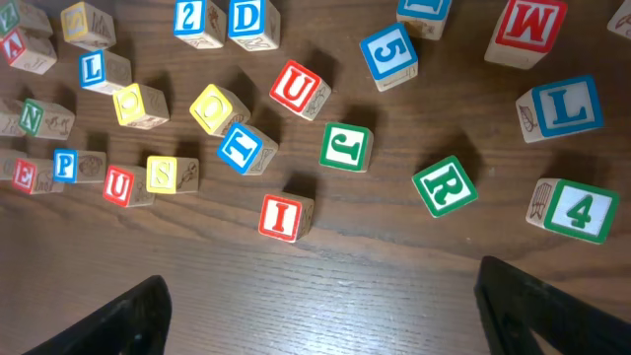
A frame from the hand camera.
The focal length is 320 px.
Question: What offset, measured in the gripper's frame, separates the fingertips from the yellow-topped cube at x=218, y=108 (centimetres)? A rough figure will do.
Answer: left by 7 cm; up by 2 cm; forward by 17 cm

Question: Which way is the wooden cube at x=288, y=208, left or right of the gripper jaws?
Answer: left

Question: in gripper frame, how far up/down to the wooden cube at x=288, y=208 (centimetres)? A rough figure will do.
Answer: down by 4 cm

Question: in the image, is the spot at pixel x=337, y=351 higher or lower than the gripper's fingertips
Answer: lower

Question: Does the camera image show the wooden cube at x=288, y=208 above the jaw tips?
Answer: yes

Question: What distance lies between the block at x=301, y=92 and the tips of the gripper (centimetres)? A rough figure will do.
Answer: 16 cm

